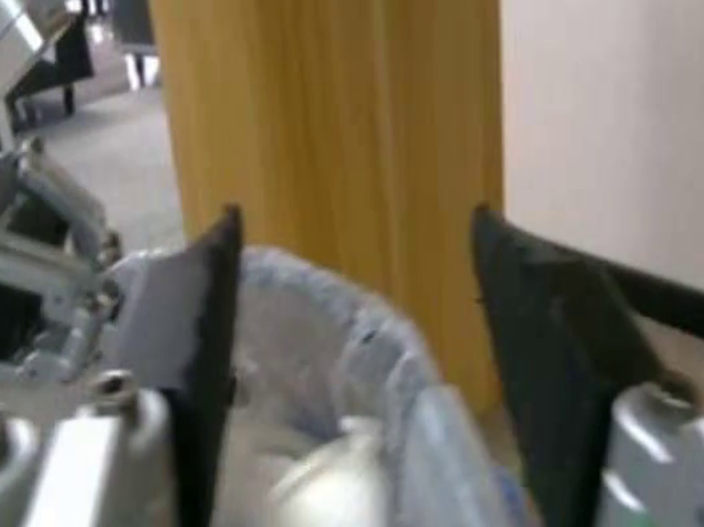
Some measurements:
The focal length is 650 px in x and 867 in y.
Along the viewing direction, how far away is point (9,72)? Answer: 18.1 centimeters
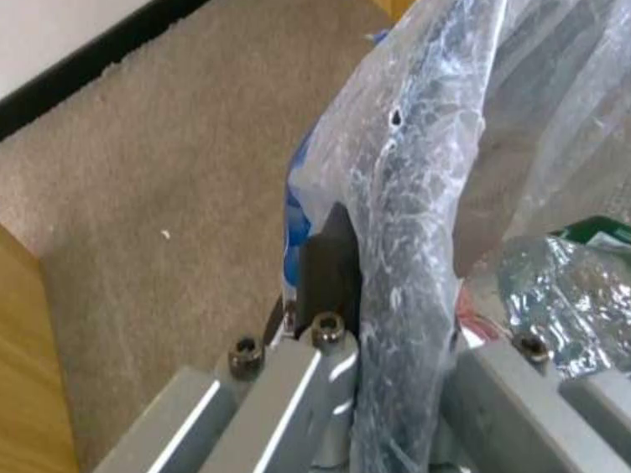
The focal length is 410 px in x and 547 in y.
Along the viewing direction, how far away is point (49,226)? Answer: 62.8 centimeters
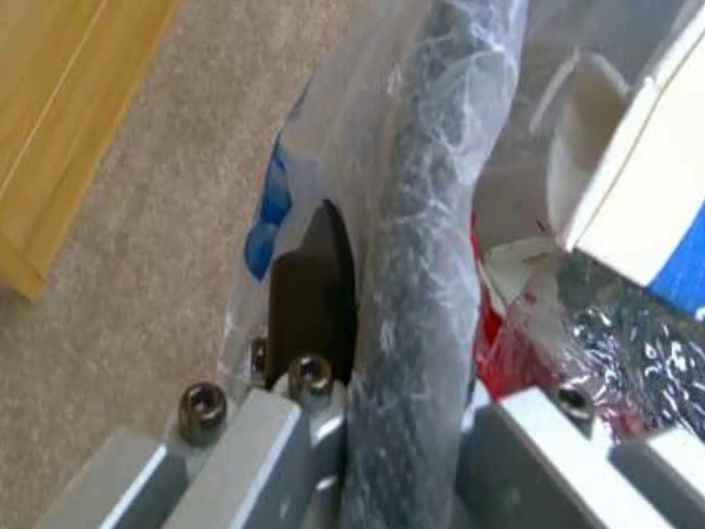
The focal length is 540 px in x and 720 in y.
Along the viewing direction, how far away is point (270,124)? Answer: 48.6 centimeters
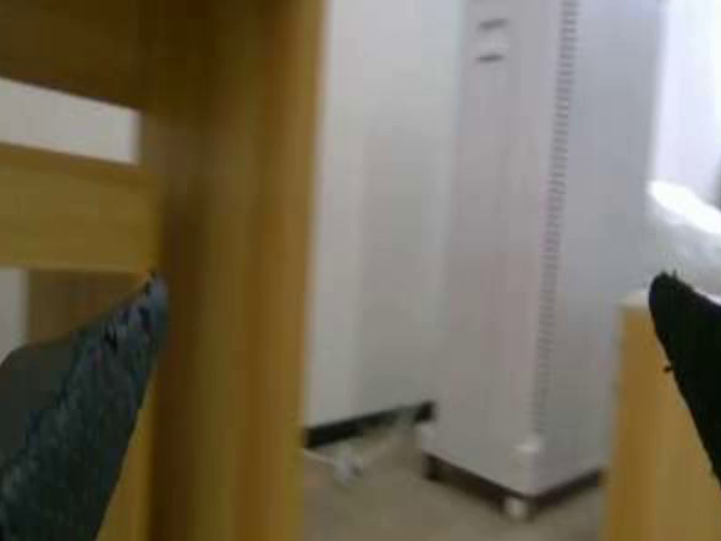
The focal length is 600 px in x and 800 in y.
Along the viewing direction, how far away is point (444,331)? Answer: 142.9 centimeters
